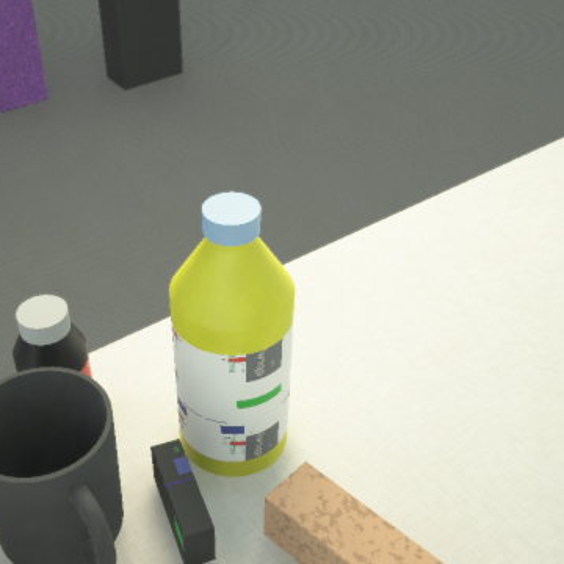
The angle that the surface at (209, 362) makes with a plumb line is 0 degrees.
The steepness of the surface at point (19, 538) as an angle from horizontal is 88 degrees.
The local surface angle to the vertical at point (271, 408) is 0 degrees.
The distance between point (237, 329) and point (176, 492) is 0.103 m.
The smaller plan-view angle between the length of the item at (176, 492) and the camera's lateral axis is 67 degrees.
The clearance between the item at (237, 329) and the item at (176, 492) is 0.009 m.
